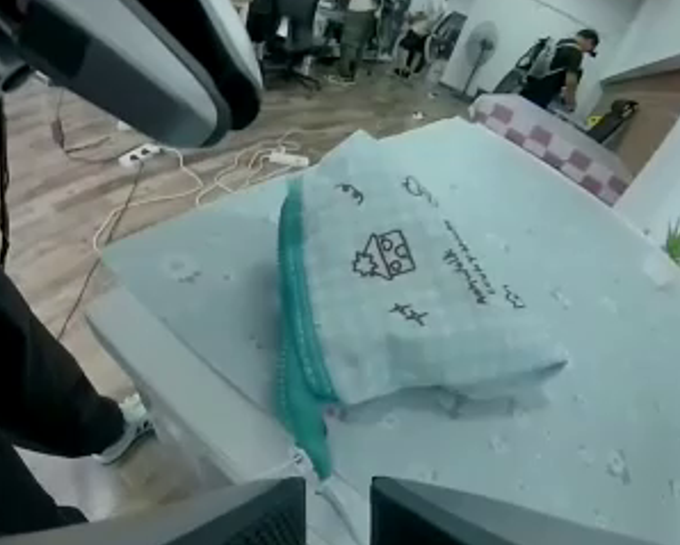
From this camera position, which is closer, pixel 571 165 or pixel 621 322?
pixel 621 322

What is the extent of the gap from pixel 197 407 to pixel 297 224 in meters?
0.103

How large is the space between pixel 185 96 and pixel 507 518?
0.149 m

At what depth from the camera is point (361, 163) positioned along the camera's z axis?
0.614ft

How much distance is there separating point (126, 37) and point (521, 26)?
5.624 m

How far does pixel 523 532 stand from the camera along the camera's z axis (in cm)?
5.7

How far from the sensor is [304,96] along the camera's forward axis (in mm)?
3162

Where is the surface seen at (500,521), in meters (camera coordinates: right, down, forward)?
(0.038, 0.057, 0.064)

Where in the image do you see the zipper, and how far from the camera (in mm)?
(290, 327), 154 mm

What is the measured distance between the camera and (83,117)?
6.113 ft

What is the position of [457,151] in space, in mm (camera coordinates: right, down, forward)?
(176, -184, 495)

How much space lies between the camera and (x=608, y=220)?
551 mm

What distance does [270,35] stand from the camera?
280.1 cm

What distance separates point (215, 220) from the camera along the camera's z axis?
0.228 metres

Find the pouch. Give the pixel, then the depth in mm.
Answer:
(414, 286), 158 mm

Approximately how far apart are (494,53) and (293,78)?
2.965 m

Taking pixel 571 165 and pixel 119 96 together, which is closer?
pixel 119 96

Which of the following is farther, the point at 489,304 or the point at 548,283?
the point at 548,283

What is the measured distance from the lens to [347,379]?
0.460 feet
